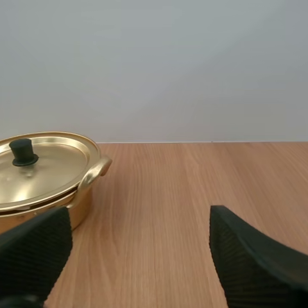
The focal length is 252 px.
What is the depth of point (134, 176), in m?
0.41
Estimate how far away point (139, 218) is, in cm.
32.9
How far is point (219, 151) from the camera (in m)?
0.48
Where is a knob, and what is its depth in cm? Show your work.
Location: (23, 152)
Edge pixels: (21, 138), (26, 165)
Size in pixels = √((26 - 21)² + (165 - 138)²) = 27 px
Actual size ≈ 3.3 cm
Distance = focal length × actual size / size in pixels = 252 × 3.3 / 27 = 30.8 cm
